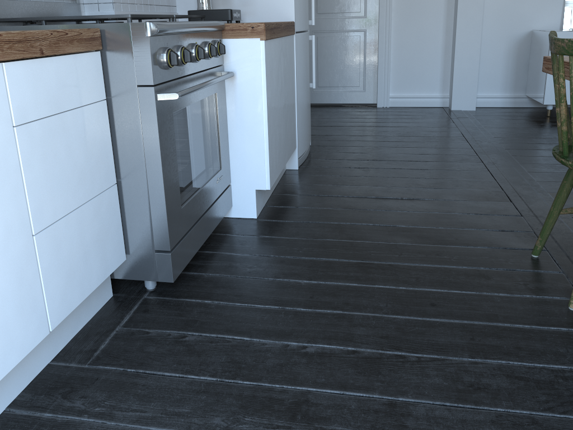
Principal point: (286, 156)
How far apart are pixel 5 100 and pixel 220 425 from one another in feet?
2.85

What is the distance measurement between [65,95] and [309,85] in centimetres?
216

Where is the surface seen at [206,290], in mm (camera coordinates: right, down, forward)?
(-273, 461, 1688)

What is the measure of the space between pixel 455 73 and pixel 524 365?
3.76 metres

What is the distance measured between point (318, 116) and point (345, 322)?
3.32 metres

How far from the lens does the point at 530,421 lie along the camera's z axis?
1109 mm

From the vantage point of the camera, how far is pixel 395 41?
4875 millimetres

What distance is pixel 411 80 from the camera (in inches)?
195

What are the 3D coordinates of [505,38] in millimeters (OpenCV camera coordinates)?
(2087, -1117, 4695)

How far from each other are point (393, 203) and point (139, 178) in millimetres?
1338

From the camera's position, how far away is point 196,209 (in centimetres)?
182

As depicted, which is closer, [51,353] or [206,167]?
[51,353]

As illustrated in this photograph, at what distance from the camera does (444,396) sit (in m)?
1.19

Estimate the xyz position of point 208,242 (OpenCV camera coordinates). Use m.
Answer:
(-0.32, 0.36, 2.06)

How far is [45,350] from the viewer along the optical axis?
1.33 m

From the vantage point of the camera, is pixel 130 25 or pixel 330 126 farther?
pixel 330 126

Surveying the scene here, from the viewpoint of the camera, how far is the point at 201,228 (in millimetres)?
1881

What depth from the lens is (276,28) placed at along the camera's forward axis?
2.29 meters

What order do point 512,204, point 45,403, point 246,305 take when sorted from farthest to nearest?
point 512,204 → point 246,305 → point 45,403

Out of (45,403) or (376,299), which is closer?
(45,403)

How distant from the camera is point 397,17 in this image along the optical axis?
4.81 meters

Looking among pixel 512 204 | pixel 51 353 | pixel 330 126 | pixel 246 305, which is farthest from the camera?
pixel 330 126

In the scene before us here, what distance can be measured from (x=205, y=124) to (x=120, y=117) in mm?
458
